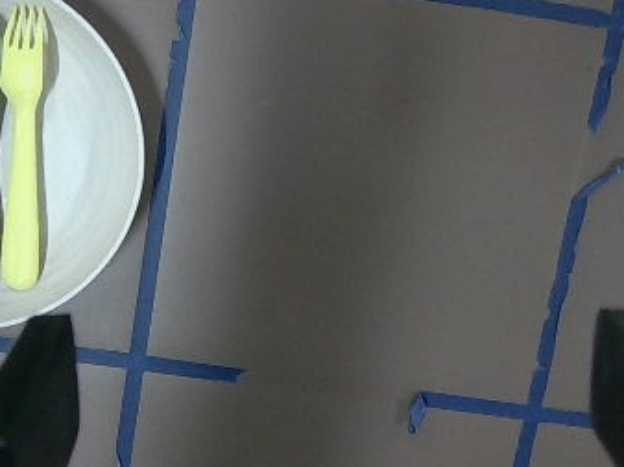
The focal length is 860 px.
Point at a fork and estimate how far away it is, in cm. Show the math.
Location: (23, 50)
Endpoints: (16, 288), (25, 6)
Size in pixels = √((25 − 16)² + (288 − 6)²) = 282 px
Actual size ≈ 15.7 cm
Distance = focal length × actual size / size in pixels = 860 × 15.7 / 282 = 47.9 cm
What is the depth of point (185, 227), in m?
0.501
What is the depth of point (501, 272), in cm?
50.8
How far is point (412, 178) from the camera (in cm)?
49.7
